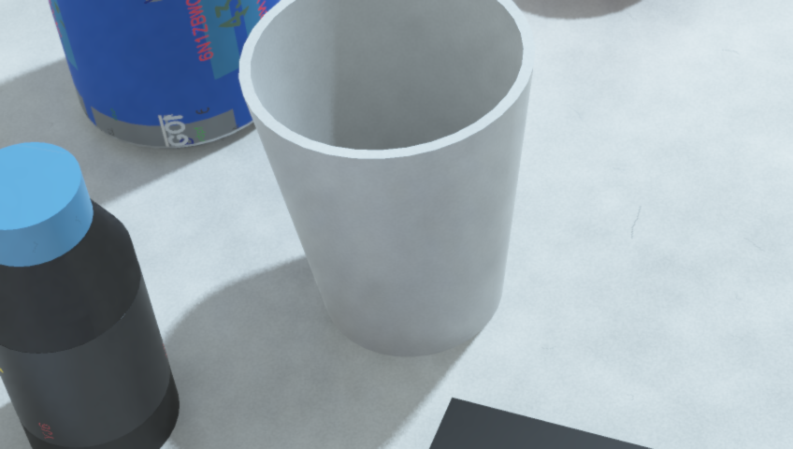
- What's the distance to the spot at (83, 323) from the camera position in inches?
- Close to 15.5 inches.
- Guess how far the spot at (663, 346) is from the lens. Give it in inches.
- Looks like 17.8 inches.
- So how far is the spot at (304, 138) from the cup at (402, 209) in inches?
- 1.2 inches or so.
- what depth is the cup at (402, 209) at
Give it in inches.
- Close to 15.7 inches.
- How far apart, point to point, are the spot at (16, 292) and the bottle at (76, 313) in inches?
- They're about 0.6 inches apart.
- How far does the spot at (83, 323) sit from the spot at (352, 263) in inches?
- It's about 2.9 inches.
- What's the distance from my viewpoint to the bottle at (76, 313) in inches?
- The camera is 15.4 inches from the bottle at (76, 313).
